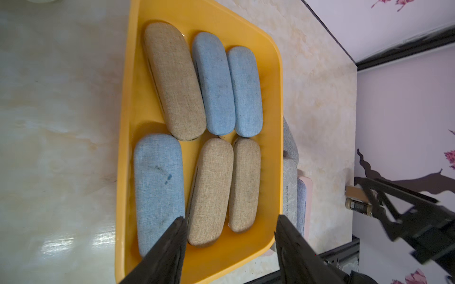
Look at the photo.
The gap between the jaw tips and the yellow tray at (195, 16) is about 26cm.
